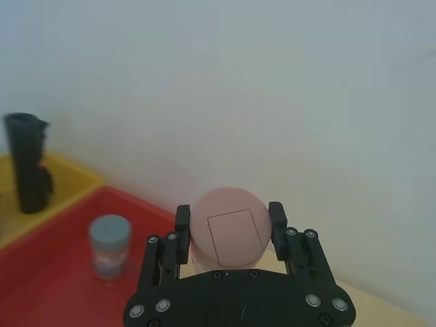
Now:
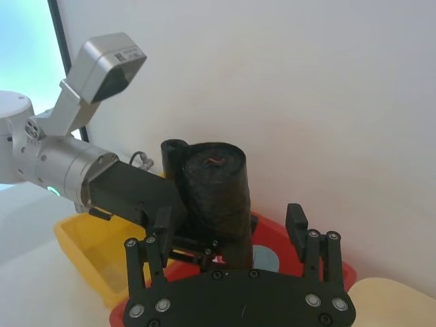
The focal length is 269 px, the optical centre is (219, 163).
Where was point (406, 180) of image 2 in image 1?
[237, 151]
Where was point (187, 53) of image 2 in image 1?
[41, 17]
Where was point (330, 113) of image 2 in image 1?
[181, 93]
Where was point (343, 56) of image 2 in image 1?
[189, 43]
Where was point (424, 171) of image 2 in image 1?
[248, 143]
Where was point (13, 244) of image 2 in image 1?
out of view
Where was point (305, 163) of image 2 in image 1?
[164, 139]
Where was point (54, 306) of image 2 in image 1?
out of view
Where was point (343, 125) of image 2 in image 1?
[192, 105]
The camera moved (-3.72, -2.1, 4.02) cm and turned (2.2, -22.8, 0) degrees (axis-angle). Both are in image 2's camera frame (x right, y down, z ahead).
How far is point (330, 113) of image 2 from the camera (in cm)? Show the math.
Match in image 1: (181, 93)
Lens distortion: small
Corrected for the turn = (181, 93) rotated by (-2.2, 22.8, 0) degrees = (290, 103)
Shift in x = 290 - 330 = -40 px
Pixels from centre = 290 - 219 = 71 px
Depth = (focal length * move right - pixels from centre * move ahead) / shift = (269 * (-3.72) - 71 * 4.02) / (-40) = (-1000.68 - 285.42) / (-40) = -1286.1 / (-40) = 32.2 cm
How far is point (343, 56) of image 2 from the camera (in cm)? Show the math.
Match in image 1: (189, 43)
Lens distortion: small
Corrected for the turn = (189, 43) rotated by (-2.2, 22.8, 0) degrees = (298, 51)
Shift in x = 298 - 343 = -45 px
Pixels from centre = 298 - 219 = 79 px
Depth = (focal length * move right - pixels from centre * move ahead) / shift = (269 * (-3.72) - 79 * 4.02) / (-45) = (-1000.68 - 317.58) / (-45) = -1318.26 / (-45) = 29.3 cm
